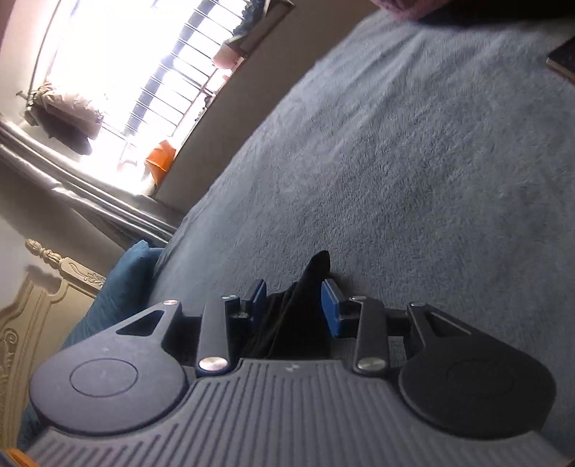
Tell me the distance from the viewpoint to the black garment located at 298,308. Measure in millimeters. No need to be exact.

137 mm

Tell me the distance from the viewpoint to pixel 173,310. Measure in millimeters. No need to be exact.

79 mm

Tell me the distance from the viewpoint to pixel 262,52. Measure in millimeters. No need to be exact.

1026 mm

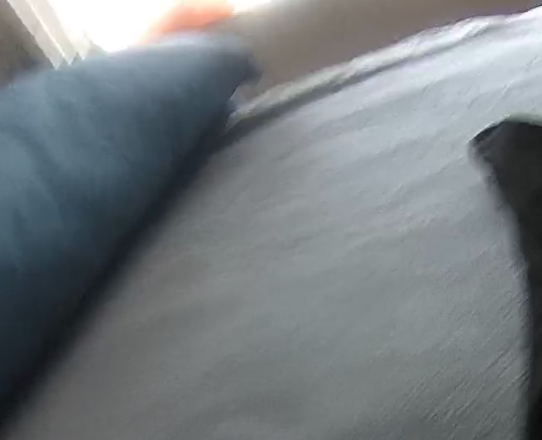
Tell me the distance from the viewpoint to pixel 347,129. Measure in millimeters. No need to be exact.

478 mm

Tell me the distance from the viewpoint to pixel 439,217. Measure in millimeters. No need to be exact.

275 mm

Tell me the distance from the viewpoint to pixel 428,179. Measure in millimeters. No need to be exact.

320 mm

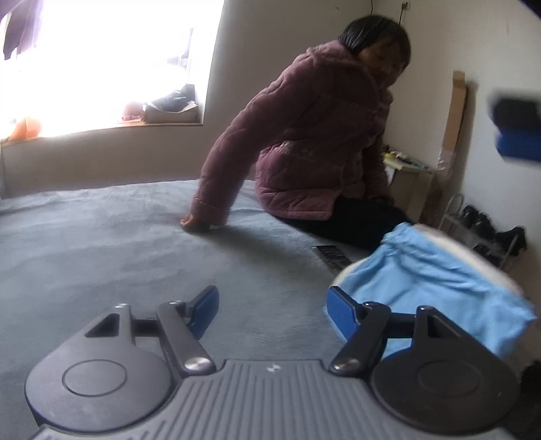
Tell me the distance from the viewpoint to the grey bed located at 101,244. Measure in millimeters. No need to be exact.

453 mm

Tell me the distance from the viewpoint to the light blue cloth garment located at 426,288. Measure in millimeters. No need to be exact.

294 mm

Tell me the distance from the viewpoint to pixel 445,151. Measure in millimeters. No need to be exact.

1160 mm

